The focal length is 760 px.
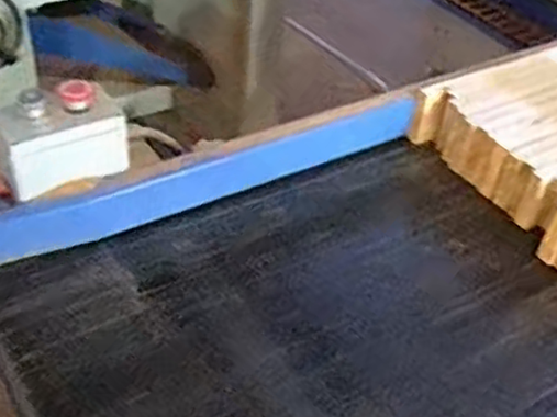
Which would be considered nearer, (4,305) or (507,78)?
(4,305)

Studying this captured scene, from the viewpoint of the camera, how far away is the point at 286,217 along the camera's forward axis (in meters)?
0.889

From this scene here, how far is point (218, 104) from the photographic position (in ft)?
6.924

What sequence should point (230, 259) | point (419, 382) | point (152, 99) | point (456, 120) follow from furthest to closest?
point (152, 99), point (456, 120), point (230, 259), point (419, 382)

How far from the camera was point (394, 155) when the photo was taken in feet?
3.338

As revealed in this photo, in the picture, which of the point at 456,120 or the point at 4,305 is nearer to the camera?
the point at 4,305

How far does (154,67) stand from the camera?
1966 mm

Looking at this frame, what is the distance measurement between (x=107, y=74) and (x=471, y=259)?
1.303 meters

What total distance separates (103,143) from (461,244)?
425mm

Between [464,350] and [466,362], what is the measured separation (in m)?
0.015

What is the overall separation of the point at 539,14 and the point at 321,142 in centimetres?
149.1

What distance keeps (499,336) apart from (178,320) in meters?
0.333

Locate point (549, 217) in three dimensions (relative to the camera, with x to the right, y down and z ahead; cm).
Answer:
(31.5, 1.1, 87.9)

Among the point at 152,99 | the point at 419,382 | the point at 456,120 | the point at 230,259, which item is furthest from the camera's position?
the point at 152,99

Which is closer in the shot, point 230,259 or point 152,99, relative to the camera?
point 230,259

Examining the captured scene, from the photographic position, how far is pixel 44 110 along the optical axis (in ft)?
2.572

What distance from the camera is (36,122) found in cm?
78.3

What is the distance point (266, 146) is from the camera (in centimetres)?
91.9

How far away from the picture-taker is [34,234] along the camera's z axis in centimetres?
80.0

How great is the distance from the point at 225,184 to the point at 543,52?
0.509 metres

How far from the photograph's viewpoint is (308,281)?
2.689ft

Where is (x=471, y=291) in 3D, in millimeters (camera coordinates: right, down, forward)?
(213, 91, 834)

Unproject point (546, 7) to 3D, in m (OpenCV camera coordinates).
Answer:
(0.771, -0.580, 2.175)
